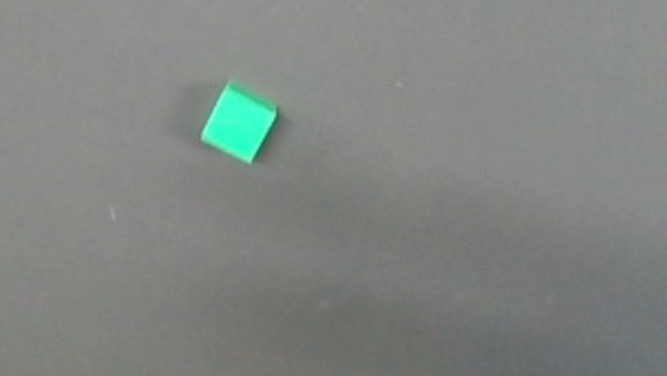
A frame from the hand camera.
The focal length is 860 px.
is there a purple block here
no
